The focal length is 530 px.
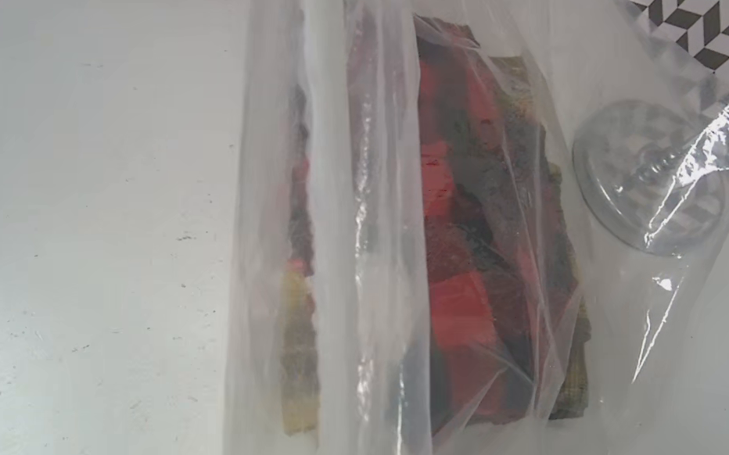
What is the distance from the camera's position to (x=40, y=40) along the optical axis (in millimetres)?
403

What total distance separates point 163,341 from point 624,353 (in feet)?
1.238

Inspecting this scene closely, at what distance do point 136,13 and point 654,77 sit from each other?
531 millimetres

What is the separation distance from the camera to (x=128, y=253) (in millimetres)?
370

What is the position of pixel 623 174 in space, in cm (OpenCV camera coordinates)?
(24.2, -4.8, 53.9)

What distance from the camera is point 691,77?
597 mm

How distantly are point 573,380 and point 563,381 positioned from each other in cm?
1.7

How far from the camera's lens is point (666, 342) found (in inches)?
19.54

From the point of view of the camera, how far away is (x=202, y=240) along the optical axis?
15.46 inches

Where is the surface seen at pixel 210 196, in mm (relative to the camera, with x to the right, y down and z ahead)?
(-124, -23, 407)

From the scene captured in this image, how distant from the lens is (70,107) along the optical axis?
39.3cm

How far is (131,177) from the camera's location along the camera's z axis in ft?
1.280

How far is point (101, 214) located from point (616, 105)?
50.6cm

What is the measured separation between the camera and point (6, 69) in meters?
0.385

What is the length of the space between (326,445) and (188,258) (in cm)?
32.2

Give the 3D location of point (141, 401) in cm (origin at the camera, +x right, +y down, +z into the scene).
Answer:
(-15.2, 11.0, 34.0)

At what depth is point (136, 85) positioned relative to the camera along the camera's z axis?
41.8cm
